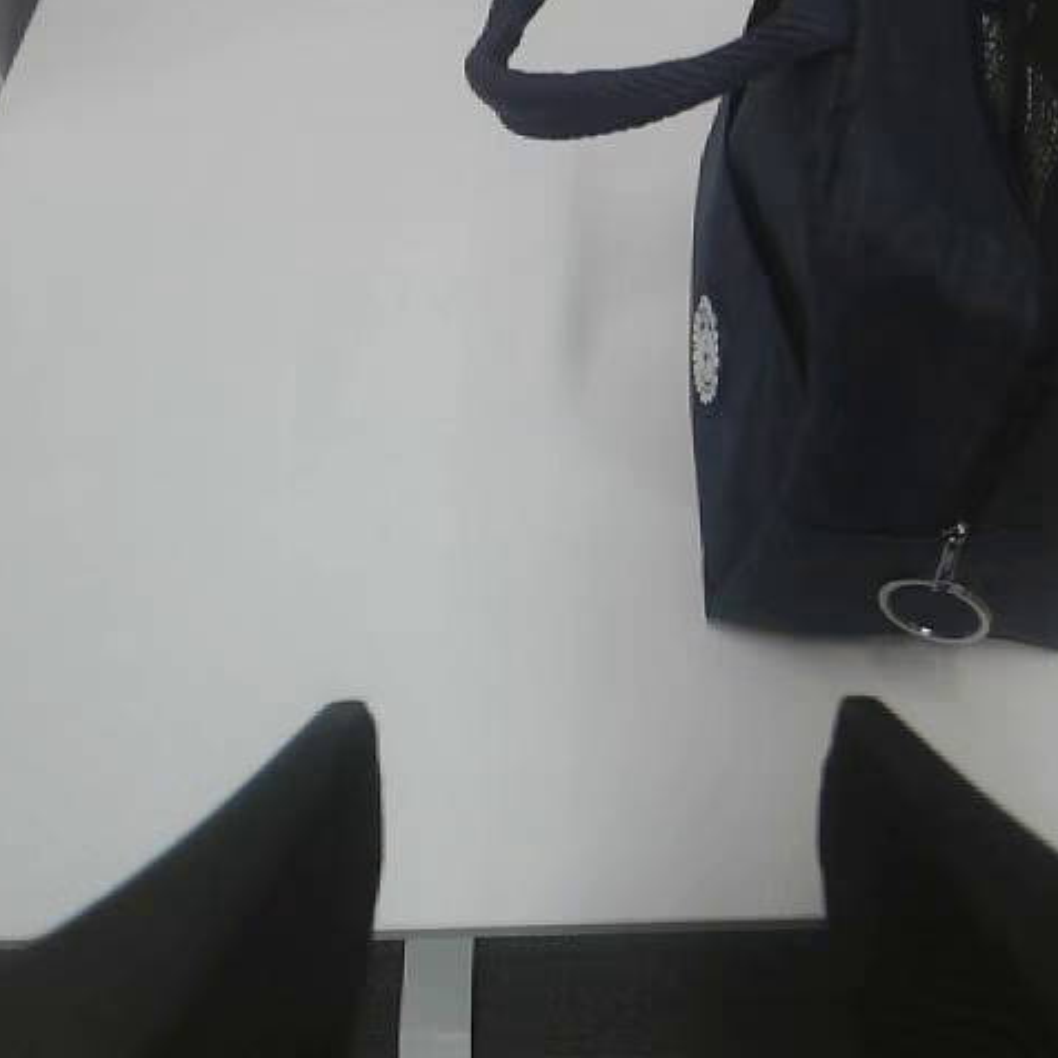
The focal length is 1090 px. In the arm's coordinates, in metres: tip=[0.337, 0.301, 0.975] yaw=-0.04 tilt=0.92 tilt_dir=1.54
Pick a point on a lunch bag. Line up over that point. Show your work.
Lunch bag: at (914, 323)
Spot straight below the gripper: (599, 1007)
Gap right in the picture ~ 0.064 m
Gap up in the picture ~ 0.109 m
Picture right, in the arm's axes = (cos(yaw), sin(yaw)) = (cos(-0.04), sin(-0.04)) = (0.999, -0.040)
Picture up, in the arm's axes = (-sin(yaw), cos(yaw)) = (0.040, 0.999)
Move = gap right * picture right + gap up * picture up = 0.064 * (0.999, -0.040) + 0.109 * (0.040, 0.999) = (0.068, 0.106) m
Target = tip + move = (0.337, 0.301) + (0.068, 0.106) = (0.405, 0.407) m
Distance to move = sqrt(0.068**2 + 0.106**2) = 0.126 m
Lined up to begin with (within 0.02 m)? 0.126 >= 0.02, so no
